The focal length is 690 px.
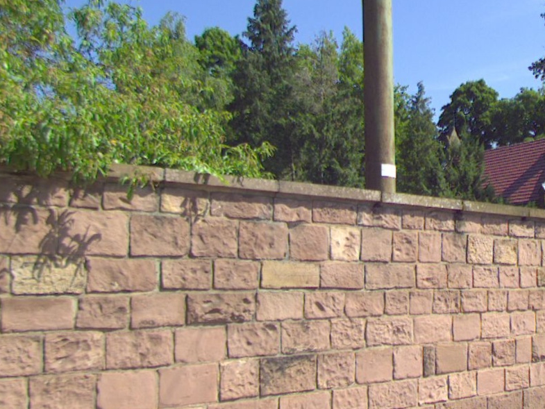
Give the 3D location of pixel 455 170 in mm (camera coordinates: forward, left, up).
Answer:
(29037, -7873, 1457)

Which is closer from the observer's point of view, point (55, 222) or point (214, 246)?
point (55, 222)

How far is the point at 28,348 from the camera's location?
392cm

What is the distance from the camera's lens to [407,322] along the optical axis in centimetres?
530

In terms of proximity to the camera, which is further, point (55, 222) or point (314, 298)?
point (314, 298)

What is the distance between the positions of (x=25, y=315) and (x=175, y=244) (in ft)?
3.08

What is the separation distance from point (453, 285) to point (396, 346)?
779 millimetres

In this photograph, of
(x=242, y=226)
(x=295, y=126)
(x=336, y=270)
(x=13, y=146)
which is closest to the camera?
(x=13, y=146)

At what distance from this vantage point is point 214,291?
450cm

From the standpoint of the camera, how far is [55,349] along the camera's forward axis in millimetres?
3989

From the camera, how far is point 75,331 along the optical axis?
4.06 meters

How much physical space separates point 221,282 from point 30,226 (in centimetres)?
117

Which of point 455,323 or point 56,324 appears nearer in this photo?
point 56,324

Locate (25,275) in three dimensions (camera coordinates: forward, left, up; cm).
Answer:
(394, 129, -38)

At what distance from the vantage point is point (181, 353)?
14.2ft

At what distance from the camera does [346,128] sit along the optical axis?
25.4 metres

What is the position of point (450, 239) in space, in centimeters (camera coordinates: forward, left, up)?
(564, -149, -28)

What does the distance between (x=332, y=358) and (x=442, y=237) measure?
4.77 ft

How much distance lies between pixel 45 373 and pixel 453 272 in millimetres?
3205

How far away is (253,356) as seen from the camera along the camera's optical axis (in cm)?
459

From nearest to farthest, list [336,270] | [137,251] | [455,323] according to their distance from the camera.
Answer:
[137,251]
[336,270]
[455,323]

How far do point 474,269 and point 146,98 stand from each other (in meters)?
3.02

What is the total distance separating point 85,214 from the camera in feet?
13.6
